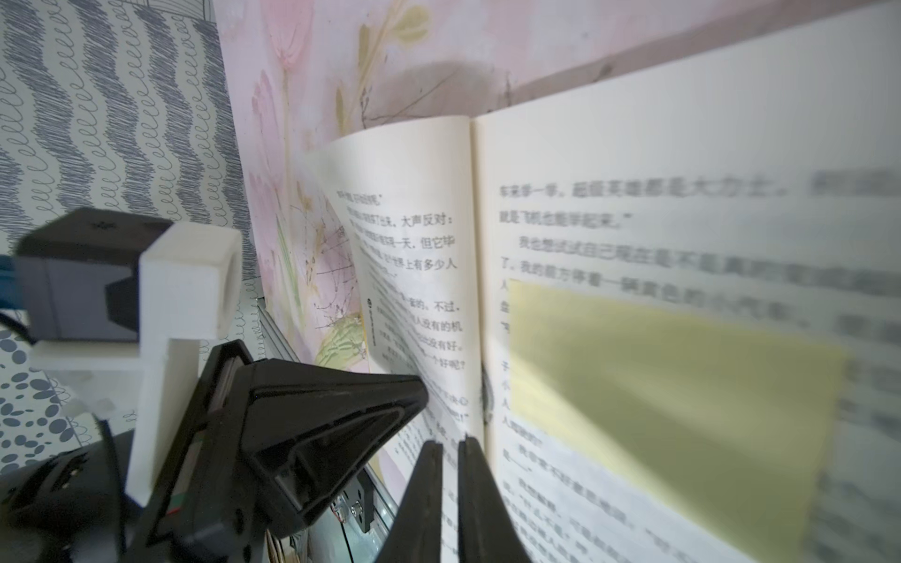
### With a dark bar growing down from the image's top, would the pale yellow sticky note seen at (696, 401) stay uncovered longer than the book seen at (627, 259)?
yes

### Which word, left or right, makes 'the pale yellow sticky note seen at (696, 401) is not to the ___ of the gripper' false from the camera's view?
right

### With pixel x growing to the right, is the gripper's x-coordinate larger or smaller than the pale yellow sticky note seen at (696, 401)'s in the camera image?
smaller

